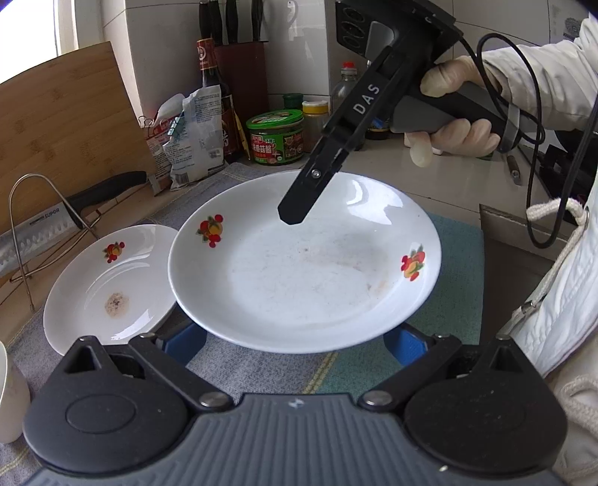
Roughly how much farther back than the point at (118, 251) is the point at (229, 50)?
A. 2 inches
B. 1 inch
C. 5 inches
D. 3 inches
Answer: C.
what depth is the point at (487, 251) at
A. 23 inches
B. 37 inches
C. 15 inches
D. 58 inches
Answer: C.
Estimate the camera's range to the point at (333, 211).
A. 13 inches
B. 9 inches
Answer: B.
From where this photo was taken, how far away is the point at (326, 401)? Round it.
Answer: 2 inches.
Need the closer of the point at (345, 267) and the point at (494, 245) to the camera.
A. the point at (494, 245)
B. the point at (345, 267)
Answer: B.
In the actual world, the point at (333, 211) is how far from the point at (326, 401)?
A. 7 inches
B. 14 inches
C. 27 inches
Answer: A.
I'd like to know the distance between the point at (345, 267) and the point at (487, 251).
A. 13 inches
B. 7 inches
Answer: A.
